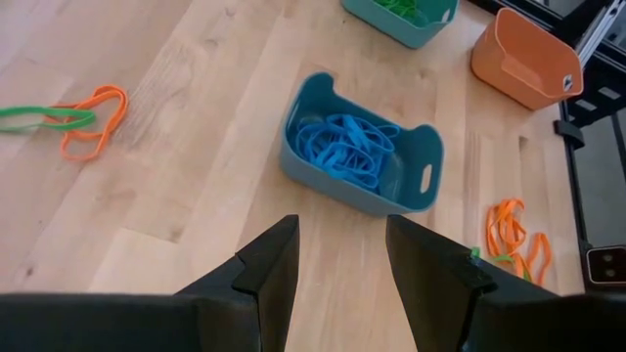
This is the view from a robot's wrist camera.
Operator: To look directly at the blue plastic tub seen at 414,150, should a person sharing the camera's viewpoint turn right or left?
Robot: Right
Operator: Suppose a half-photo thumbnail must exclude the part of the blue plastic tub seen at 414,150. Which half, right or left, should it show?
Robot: Left
